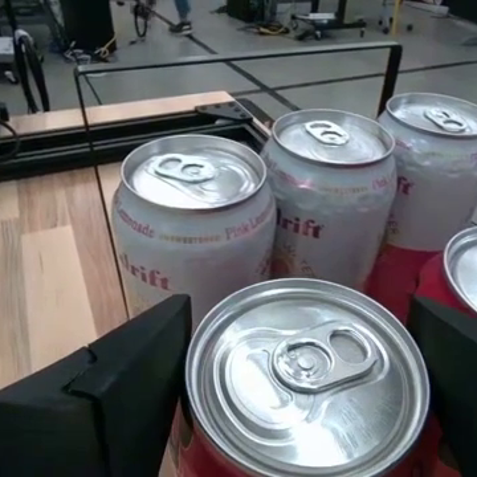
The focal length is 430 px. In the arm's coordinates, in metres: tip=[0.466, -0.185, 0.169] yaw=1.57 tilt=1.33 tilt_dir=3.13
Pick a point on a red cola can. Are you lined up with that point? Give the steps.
Red cola can: pixel (305, 396)
Where the gripper would land if lowered straight down: (303, 314)
Error right in the image ≈ -0.002 m
Error up in the image ≈ -0.026 m
Image right, in the arm's axes = (cos(yaw), sin(yaw)) = (cos(1.57), sin(1.57)) = (0.001, 1.000)
Image up, in the arm's axes = (-sin(yaw), cos(yaw)) = (-1.000, 0.001)
Move = error right × image right + error up × image up = -0.002 × (0.001, 1.000) + (-0.026) × (-1.000, 0.001) = (0.026, -0.002) m
Goal = tip + move = (0.466, -0.185) + (0.026, -0.002) = (0.492, -0.187) m
Length of the move = √(0.026² + (-0.002)²) = 0.026 m
Lined up (within 0.02 m)? 0.026 ≥ 0.02, so no
